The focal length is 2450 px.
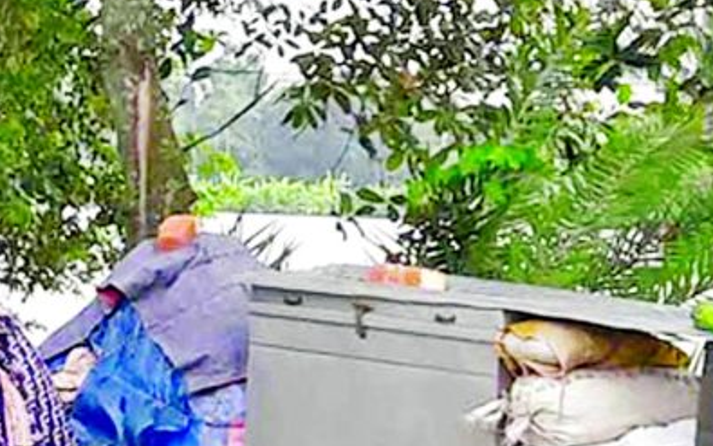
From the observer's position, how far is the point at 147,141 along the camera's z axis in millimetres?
13245

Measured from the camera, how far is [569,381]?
9.73 m

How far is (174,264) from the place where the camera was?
1190 centimetres

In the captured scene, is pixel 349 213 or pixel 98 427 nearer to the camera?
pixel 98 427

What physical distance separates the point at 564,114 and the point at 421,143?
2.06 meters

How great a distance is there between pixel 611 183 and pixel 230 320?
6.99 ft

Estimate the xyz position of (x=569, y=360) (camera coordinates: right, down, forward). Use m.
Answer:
(0.84, 0.54, 9.76)

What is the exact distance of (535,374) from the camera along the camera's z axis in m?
9.83

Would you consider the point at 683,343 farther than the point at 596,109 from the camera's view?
No

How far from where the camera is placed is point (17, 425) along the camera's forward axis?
10.7m

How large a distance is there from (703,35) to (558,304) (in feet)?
12.5

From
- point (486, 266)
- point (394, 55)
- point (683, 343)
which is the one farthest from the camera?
point (394, 55)

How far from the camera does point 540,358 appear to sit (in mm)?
9786

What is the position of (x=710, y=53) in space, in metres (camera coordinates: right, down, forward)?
(1.83, -0.88, 12.92)

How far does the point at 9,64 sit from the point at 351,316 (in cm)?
684

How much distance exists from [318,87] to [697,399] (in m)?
6.68

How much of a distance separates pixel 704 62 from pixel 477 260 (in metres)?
1.59

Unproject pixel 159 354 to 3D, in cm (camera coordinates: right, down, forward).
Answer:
(-93, 62, 1154)

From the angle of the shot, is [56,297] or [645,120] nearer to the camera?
[645,120]

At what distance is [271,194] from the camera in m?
16.6

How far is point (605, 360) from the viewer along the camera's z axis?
9937 mm

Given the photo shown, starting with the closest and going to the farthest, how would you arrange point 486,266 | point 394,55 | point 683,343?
point 683,343, point 486,266, point 394,55

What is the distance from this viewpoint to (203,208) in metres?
15.3
